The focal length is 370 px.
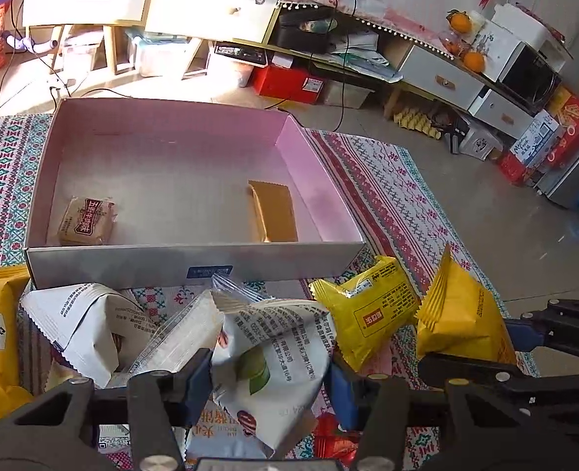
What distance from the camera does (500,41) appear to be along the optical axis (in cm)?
131.0

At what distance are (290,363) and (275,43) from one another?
3.904 ft

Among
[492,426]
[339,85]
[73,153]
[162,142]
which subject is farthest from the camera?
[339,85]

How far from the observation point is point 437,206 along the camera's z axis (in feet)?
1.611

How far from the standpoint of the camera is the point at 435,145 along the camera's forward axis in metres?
1.594

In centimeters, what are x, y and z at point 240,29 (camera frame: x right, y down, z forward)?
(-14.3, -65.6, 102.9)

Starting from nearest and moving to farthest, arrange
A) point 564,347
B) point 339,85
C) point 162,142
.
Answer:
point 564,347, point 162,142, point 339,85

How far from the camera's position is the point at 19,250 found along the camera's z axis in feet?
0.739

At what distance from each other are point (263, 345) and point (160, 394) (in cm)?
5.6

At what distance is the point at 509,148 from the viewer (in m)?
1.739

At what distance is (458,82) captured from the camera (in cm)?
138.0

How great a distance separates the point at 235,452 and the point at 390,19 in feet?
4.513

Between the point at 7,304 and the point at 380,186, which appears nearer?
the point at 7,304

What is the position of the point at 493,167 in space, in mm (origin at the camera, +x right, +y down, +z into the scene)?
(1127, -397, 1789)

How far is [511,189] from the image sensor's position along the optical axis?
173.6 cm

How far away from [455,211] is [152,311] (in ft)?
4.214

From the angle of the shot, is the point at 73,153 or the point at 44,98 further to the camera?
the point at 44,98

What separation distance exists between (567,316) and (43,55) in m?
1.330

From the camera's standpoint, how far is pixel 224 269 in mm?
257

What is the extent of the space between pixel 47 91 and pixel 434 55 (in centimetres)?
136.4

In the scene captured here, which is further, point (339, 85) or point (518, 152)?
point (518, 152)

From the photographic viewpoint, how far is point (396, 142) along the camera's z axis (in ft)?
4.612

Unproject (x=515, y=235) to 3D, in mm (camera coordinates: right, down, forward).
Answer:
(1008, -27, 1419)
